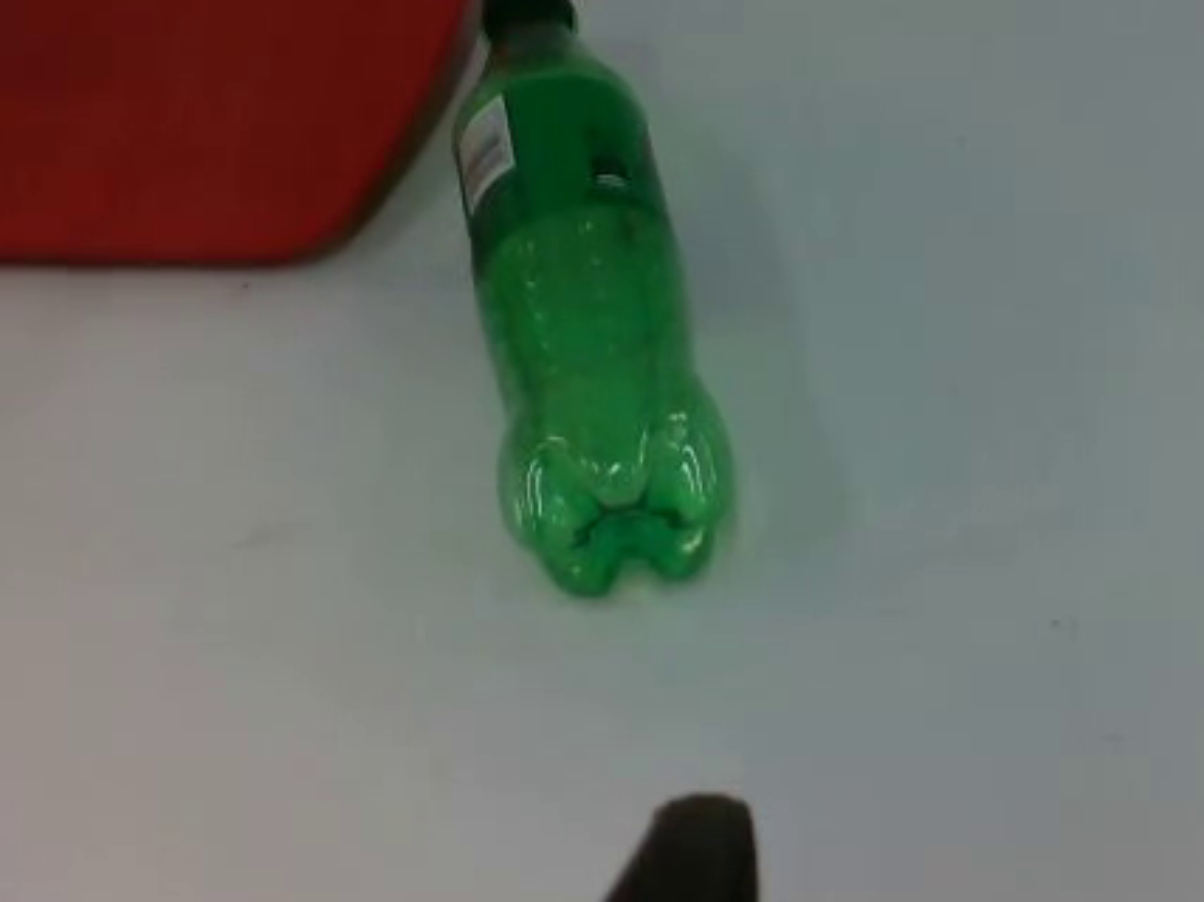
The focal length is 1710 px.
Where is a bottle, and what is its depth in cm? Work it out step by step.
Location: (613, 466)
Edge pixels: (478, 290), (677, 264)
Size in pixels = √((677 − 478)² + (290 − 264)²) = 201 px
True size ≈ 5.7 cm
Depth = focal length × true size ÷ size in pixels = 1710 × 5.7 ÷ 201 = 48.5 cm
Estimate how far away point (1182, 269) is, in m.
0.553
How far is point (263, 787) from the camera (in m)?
0.439
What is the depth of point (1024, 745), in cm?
44.3
